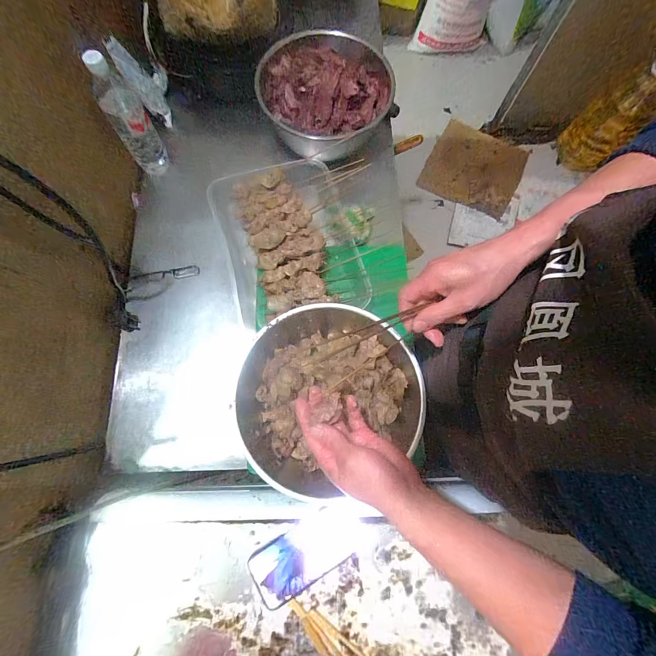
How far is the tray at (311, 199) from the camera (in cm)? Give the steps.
Edges: (216, 179), (257, 329)
Real size across the view ≈ 33.1 cm
Size in the image = √((257 - 216)² + (329 - 179)²) = 156 px
Focal length ≈ 310 px
Distance from the camera = focal length × real size / size in the image = 310 × 33.1 / 156 = 65.8 cm
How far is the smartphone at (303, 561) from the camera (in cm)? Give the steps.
Edges: (257, 590), (360, 521)
Real size across the view ≈ 18.8 cm
Size in the image = √((360 - 257)² + (590 - 521)²) = 124 px
Distance from the camera = focal length × real size / size in the image = 310 × 18.8 / 124 = 47.0 cm
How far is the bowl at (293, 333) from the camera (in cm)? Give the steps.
Edges: (326, 302), (326, 501)
Real size across the view ≈ 34.1 cm
Size in the image = 501 - 302 = 199 px
Distance from the camera = focal length × real size / size in the image = 310 × 34.1 / 199 = 53.1 cm
